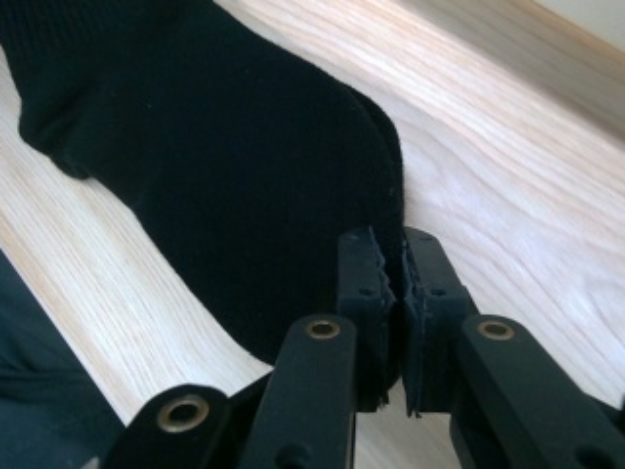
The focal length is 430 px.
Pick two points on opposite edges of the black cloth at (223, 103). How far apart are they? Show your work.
Physical size ≈ 7.7 cm
Edges: (127, 204), (277, 47)
Size in the image = √((277 − 127)² + (204 − 47)²) = 217 px
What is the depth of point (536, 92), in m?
0.136
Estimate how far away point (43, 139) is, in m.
0.164
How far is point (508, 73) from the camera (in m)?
0.140
